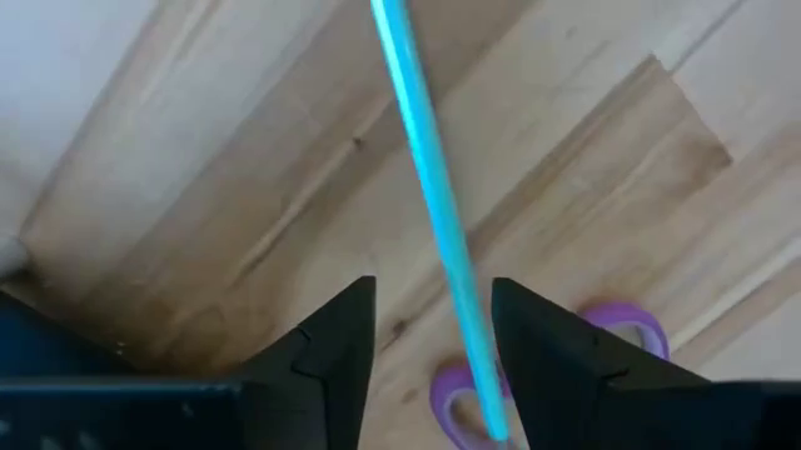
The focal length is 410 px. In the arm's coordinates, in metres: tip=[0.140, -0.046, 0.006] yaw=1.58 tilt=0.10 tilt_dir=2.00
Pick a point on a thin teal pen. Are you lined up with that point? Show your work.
Thin teal pen: at (396, 35)
Spot straight below the gripper: (433, 278)
Offset right in the picture ≈ -0.011 m
Offset up in the picture ≈ 0.066 m
Picture right, in the arm's axes = (cos(yaw), sin(yaw)) = (cos(1.58), sin(1.58)) = (-0.009, 1.000)
Picture up, in the arm's axes = (-sin(yaw), cos(yaw)) = (-1.000, -0.009)
Move = offset right × picture right + offset up × picture up = -0.011 × (-0.009, 1.000) + 0.066 × (-1.000, -0.009) = (-0.066, -0.012) m
Target = tip + move = (0.140, -0.046) + (-0.066, -0.012) = (0.074, -0.058) m
Distance to move = √((-0.066)² + (-0.012)²) = 0.067 m
Lined up (within 0.02 m)? 0.067 ≥ 0.02, so no
